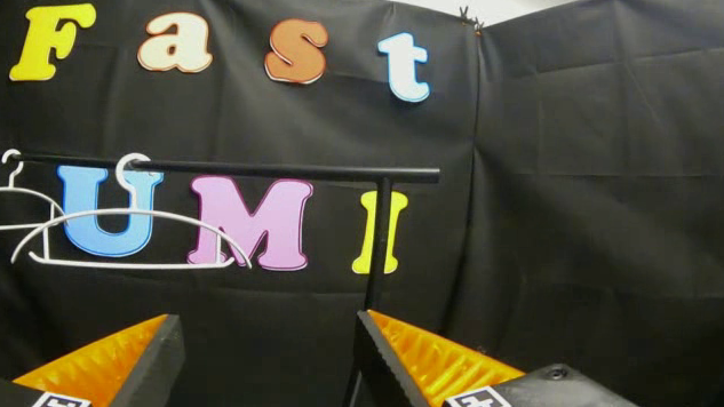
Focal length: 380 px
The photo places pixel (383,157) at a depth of 1158 mm.
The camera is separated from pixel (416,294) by 1176 mm.
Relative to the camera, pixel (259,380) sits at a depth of 1011 mm.
